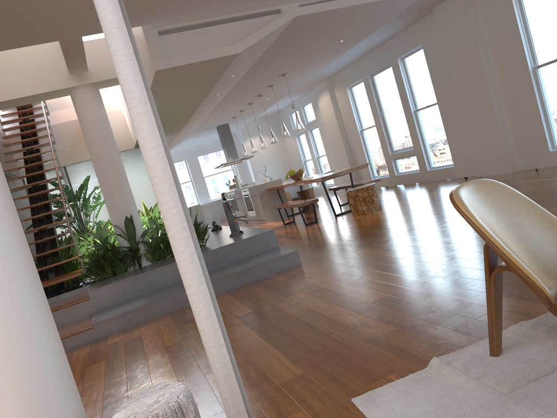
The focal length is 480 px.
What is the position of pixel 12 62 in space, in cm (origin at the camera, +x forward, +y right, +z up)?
(529, -291, 160)

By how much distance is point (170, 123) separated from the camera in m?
8.10

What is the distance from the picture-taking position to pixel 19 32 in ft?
13.1

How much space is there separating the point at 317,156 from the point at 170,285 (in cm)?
882

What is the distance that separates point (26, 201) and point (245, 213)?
476 cm

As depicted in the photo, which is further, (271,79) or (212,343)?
(271,79)

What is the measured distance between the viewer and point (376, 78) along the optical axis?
9.75 meters

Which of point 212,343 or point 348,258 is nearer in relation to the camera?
point 212,343

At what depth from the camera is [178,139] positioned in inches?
434

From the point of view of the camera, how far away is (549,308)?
1.73m

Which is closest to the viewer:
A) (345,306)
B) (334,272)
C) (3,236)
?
(3,236)

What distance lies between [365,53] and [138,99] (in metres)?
8.31

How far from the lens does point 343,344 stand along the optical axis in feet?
8.54

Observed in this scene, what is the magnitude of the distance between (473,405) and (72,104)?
9688mm

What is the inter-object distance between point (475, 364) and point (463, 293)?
91 centimetres

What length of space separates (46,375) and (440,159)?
319 inches

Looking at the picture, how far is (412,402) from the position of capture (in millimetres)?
1845

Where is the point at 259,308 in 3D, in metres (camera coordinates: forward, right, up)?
(3.81, -0.15, -0.78)

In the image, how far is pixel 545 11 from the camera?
19.9ft

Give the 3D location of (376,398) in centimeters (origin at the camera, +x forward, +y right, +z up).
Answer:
(195, 39, -77)

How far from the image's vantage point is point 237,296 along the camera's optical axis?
4.41 m

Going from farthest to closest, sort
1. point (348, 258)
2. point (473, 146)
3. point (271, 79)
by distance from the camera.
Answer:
point (271, 79) > point (473, 146) > point (348, 258)

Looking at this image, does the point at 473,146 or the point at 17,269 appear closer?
the point at 17,269
